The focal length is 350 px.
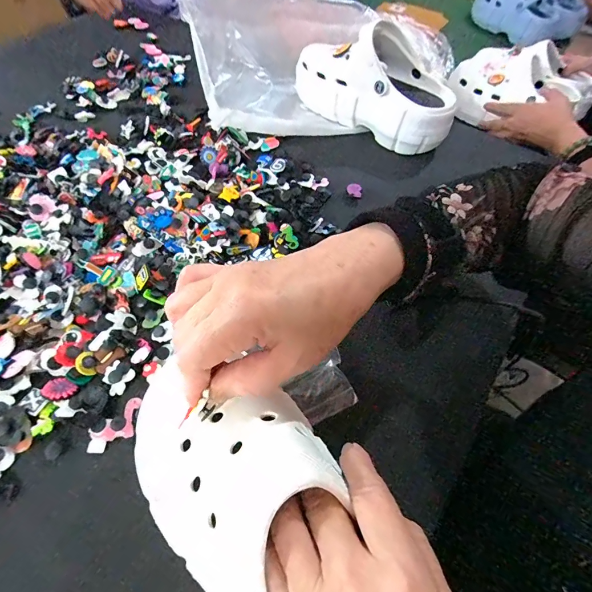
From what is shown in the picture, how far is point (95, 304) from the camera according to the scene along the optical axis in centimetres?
32.5

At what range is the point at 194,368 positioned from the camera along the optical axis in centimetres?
18.0

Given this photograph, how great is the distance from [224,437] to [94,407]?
0.476 feet

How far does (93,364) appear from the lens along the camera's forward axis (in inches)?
11.88

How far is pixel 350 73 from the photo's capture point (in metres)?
0.483

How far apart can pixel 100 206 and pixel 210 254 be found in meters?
0.150

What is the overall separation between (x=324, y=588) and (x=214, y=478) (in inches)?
3.00

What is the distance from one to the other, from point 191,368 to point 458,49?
1.458 metres

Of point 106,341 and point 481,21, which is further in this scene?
point 481,21

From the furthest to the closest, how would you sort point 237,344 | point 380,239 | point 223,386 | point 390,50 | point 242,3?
point 242,3 → point 390,50 → point 380,239 → point 223,386 → point 237,344

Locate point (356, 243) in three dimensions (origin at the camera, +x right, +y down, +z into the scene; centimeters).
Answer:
(3.7, -3.3, 21.4)

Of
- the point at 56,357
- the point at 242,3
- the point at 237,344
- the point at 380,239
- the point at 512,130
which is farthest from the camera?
the point at 512,130

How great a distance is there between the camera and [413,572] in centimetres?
13.7

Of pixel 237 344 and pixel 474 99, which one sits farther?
pixel 474 99

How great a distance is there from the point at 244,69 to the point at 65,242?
15.71 inches

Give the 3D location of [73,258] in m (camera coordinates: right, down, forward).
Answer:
(-0.236, -0.040, 0.368)

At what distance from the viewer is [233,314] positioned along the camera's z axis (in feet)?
0.543

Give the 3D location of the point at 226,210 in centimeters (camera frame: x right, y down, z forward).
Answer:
(-7.7, -9.5, 38.5)

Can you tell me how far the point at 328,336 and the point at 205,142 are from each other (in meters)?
0.405

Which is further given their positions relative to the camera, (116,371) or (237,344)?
(116,371)

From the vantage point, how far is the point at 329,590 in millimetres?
142

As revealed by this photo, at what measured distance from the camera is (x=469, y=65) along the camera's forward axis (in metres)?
0.731

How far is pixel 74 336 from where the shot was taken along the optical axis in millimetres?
319
